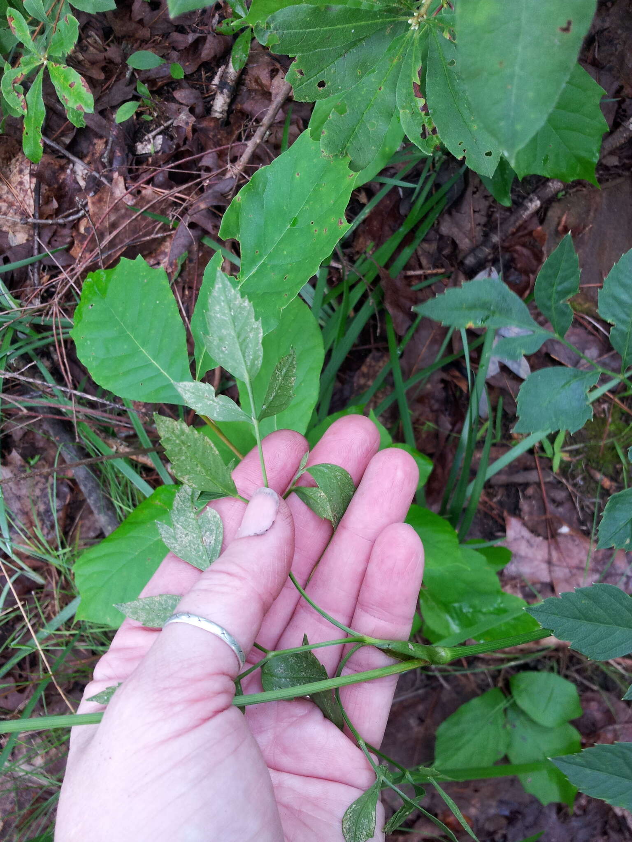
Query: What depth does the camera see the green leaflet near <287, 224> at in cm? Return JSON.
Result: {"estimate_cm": 23.4}
